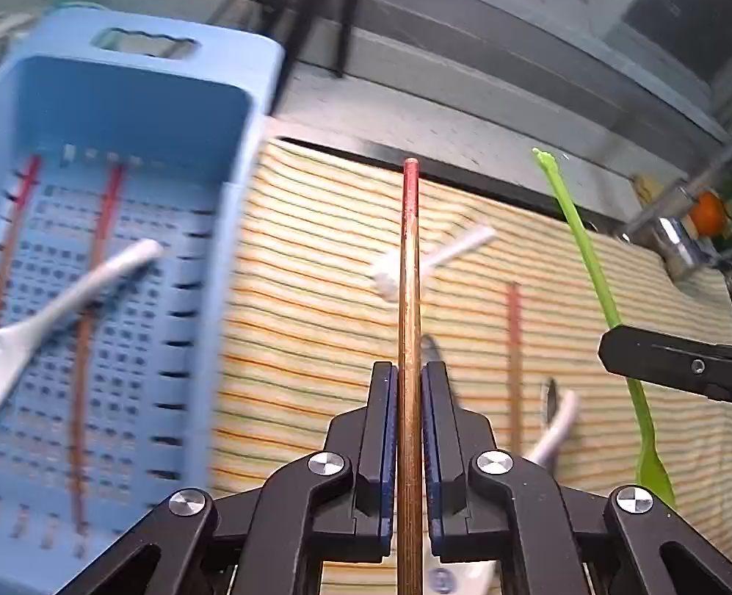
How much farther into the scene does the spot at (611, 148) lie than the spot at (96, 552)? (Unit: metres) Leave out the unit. 0.317
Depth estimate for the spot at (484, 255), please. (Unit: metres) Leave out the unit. 0.303
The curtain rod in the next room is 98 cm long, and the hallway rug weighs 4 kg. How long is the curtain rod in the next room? The curtain rod is 98 cm long.
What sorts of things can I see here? Blue basket, chopsticks, white spoons, green spoon, striped cloth, grippers
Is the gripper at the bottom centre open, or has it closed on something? It is closed on a thin wooden stick with a red end.
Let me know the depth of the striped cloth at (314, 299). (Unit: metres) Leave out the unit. 0.243
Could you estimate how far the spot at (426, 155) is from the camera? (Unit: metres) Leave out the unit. 0.392
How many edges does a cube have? Twelve edges
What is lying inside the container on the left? A white spoon and red-ended sticks
